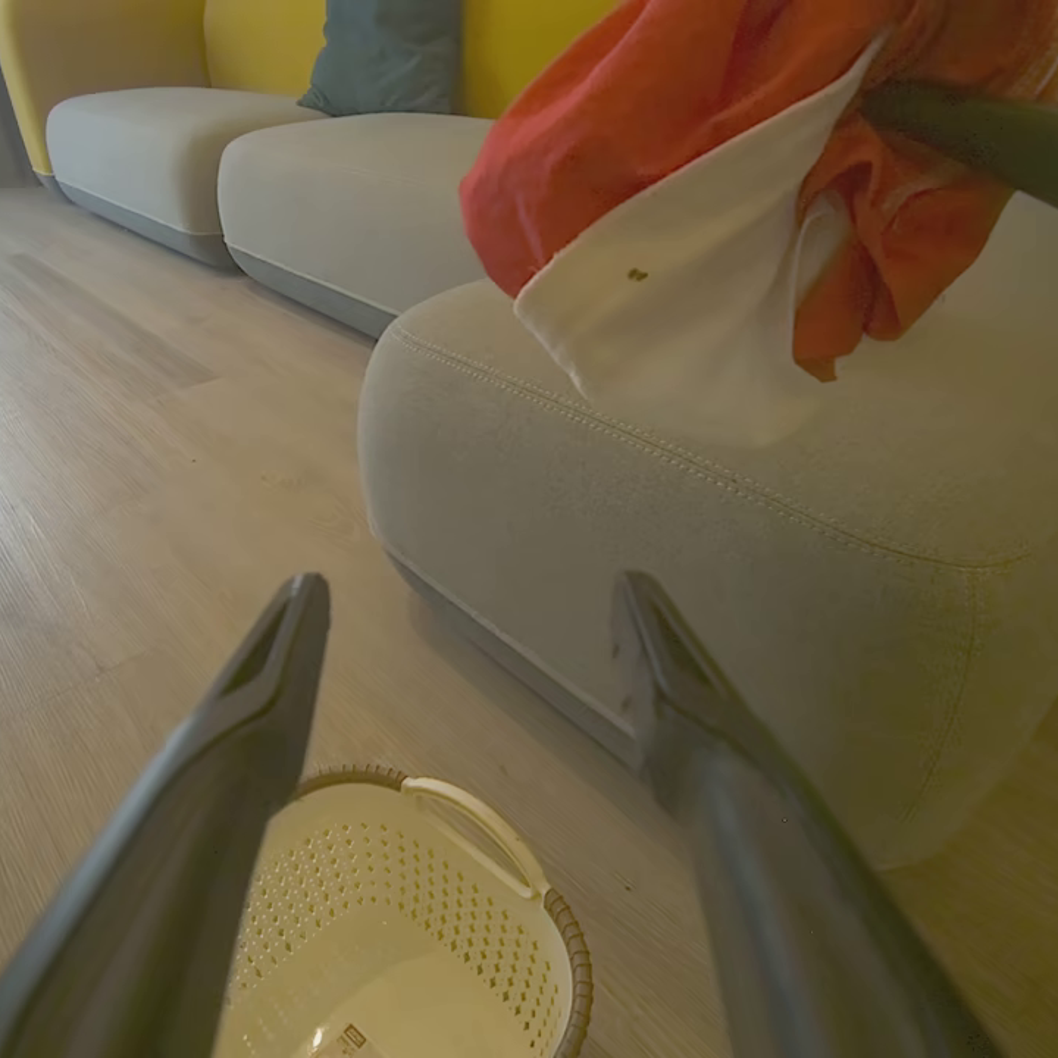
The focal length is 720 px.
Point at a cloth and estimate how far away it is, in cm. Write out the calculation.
Position in the image: (688, 134)
Edges: (465, 219), (995, 219)
Apparent size = 995 - 465 = 530 px
Real size ≈ 15.2 cm
Distance from the camera = focal length · real size / apparent size = 720 · 15.2 / 530 = 20.6 cm
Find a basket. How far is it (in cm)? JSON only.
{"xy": [413, 945], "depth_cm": 50.9}
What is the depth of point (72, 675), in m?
0.732
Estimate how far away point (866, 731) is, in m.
0.395
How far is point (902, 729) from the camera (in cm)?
38.7
